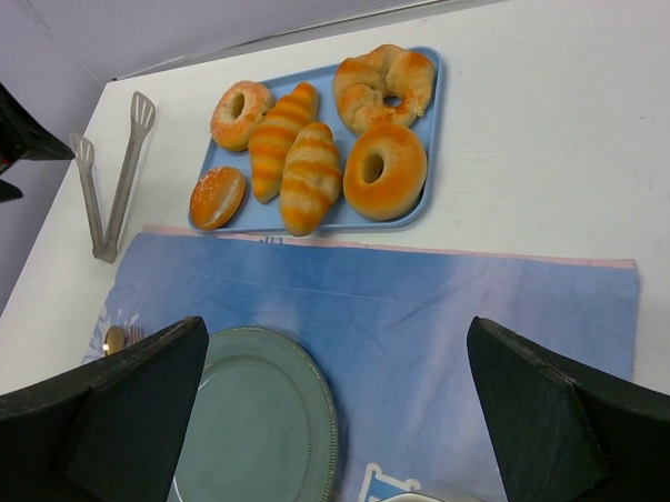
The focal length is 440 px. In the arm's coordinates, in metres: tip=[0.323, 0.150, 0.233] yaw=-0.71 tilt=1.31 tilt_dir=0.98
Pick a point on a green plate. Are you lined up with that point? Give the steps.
Green plate: pixel (255, 472)
Where the gripper would land if lowered vertically: (463, 402)
Error right in the image ≈ -0.188 m
Error up in the image ≈ -0.051 m
Image right, in the arm's axes = (cos(yaw), sin(yaw)) = (cos(-0.71), sin(-0.71)) = (0.758, -0.652)
Image up, in the arm's axes = (-sin(yaw), cos(yaw)) = (0.652, 0.758)
Move = error right × image right + error up × image up = -0.188 × (0.758, -0.652) + (-0.051) × (0.652, 0.758) = (-0.176, 0.084) m
Target = tip + move = (0.323, 0.150) + (-0.176, 0.084) = (0.147, 0.234) m
Length of the move = √((-0.176)² + 0.084²) = 0.195 m
Lined up (within 0.02 m)? 0.195 ≥ 0.02, so no
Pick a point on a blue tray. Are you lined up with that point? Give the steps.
Blue tray: pixel (255, 217)
Where the gripper would land if lowered vertically: (463, 402)
Error right in the image ≈ -0.213 m
Error up in the image ≈ 0.219 m
Image right, in the arm's axes = (cos(yaw), sin(yaw)) = (cos(-0.71), sin(-0.71)) = (0.758, -0.652)
Image up, in the arm's axes = (-sin(yaw), cos(yaw)) = (0.652, 0.758)
Move = error right × image right + error up × image up = -0.213 × (0.758, -0.652) + 0.219 × (0.652, 0.758) = (-0.019, 0.305) m
Target = tip + move = (0.323, 0.150) + (-0.019, 0.305) = (0.304, 0.455) m
Length of the move = √((-0.019)² + 0.305²) = 0.306 m
Lined up (within 0.02 m)? 0.306 ≥ 0.02, so no
